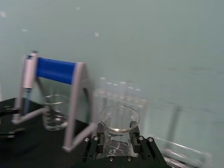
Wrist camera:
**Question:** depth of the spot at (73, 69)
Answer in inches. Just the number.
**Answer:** 16.8

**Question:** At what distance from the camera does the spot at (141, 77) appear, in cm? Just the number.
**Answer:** 41.8

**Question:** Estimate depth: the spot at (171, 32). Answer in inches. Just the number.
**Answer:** 13.7

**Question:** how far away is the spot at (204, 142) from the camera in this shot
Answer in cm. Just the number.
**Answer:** 37.1

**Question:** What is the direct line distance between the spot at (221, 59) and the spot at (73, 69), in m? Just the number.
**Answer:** 0.386

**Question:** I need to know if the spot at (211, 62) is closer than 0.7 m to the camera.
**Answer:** Yep.

